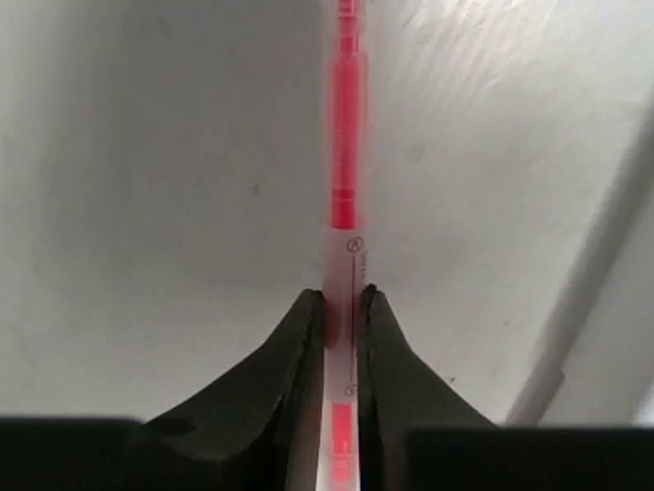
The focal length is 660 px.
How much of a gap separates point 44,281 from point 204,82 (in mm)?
73

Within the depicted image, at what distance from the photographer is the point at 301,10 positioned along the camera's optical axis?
0.487 ft

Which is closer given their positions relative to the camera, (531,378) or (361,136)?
(361,136)

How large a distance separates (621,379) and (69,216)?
14.4cm

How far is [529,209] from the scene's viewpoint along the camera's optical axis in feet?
0.543

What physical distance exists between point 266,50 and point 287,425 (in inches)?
3.95

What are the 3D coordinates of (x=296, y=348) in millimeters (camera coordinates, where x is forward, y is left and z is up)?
(107, 5, -17)

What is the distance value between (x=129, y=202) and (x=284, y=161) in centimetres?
4.2

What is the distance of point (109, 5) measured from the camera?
0.151 meters

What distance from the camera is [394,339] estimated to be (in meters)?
0.111

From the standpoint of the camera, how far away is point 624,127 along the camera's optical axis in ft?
0.507

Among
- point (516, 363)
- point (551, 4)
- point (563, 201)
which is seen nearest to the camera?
point (551, 4)

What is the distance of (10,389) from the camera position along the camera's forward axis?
200mm

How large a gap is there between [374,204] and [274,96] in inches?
1.45

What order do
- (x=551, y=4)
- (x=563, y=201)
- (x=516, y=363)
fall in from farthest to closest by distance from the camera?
(x=516, y=363) → (x=563, y=201) → (x=551, y=4)

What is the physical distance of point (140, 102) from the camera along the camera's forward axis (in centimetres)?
16.0

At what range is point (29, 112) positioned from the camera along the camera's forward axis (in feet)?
0.534

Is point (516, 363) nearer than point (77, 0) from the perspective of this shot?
No

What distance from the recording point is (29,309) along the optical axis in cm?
18.8

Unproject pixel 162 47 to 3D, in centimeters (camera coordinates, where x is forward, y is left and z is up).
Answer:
(15.4, 3.8, 4.6)

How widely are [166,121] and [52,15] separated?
3.4cm

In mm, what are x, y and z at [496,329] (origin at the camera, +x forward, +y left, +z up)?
(182, -48, -24)

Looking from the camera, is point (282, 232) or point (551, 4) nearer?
point (551, 4)
